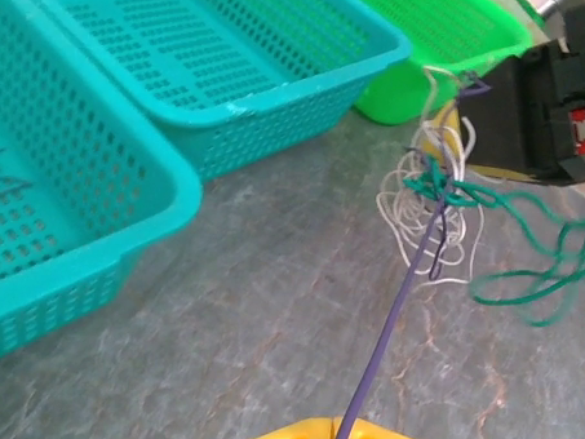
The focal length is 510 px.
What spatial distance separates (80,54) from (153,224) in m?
0.14

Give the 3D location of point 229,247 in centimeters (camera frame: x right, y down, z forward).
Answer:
(-4.7, 2.1, 38.4)

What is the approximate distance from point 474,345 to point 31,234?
1.073 ft

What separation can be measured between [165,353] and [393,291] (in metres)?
0.18

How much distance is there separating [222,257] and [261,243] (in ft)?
0.12

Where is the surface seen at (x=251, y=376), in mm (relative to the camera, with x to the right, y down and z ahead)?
(-26, 100, 318)

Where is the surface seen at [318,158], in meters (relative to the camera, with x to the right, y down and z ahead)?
(0.025, -0.058, 0.486)

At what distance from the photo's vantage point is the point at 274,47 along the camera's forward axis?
544 mm

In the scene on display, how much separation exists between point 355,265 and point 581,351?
0.21m

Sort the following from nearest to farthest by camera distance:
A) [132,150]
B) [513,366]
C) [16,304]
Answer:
[16,304], [132,150], [513,366]

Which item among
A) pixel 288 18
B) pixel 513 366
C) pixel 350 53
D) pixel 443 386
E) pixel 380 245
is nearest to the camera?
pixel 443 386

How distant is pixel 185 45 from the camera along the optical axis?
543mm

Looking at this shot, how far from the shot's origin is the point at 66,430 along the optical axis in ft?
0.89

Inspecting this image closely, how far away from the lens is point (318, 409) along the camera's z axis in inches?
12.35

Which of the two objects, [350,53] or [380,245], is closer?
[380,245]

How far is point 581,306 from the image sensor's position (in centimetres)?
44.6

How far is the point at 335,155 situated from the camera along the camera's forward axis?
0.50m

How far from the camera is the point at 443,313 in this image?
39.5 cm

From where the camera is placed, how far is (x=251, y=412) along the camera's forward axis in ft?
0.99

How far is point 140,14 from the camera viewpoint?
22.05 inches

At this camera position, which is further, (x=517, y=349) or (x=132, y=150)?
(x=517, y=349)

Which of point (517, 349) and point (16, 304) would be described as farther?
point (517, 349)

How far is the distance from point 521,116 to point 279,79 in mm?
333
